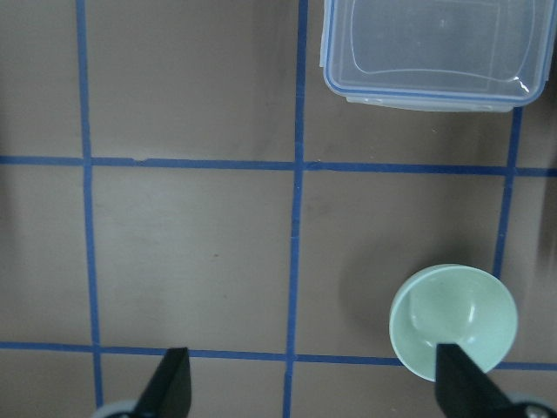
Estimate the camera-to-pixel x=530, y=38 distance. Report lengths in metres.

Roughly 0.368m

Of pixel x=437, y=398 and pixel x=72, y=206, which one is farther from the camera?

Pixel x=72, y=206

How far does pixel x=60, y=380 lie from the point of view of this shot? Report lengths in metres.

Roughly 0.525m

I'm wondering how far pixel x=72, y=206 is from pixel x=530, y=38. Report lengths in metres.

Roughly 0.512m

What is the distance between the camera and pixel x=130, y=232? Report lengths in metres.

Roughly 0.483m

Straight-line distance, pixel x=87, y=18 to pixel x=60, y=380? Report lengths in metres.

Roughly 0.446m

